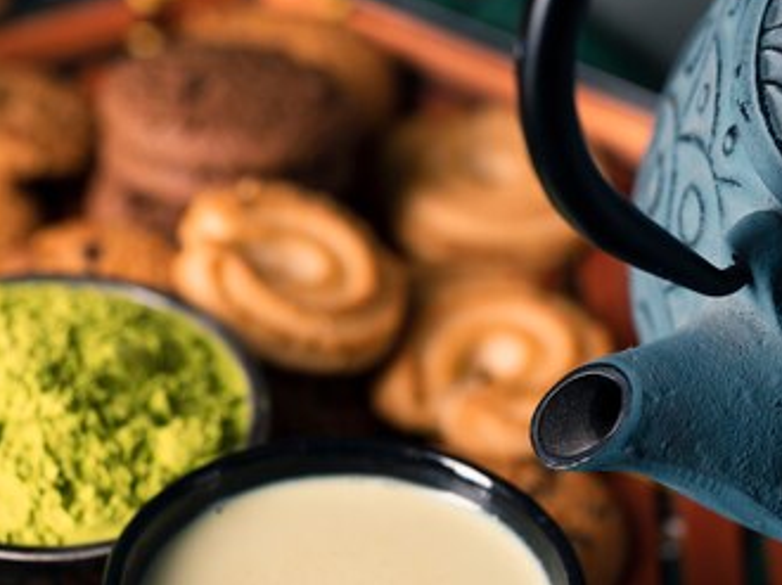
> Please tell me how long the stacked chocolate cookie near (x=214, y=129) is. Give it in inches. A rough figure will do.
2 inches or so.
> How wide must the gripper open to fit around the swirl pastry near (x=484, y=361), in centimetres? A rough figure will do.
Looks like 5 centimetres.
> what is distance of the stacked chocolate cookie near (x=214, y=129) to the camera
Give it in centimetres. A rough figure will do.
Approximately 68 centimetres.
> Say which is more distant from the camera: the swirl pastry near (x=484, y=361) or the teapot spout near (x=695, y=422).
Looks like the swirl pastry.
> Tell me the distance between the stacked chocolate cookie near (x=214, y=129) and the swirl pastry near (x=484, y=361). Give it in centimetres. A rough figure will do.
I get 8 centimetres.
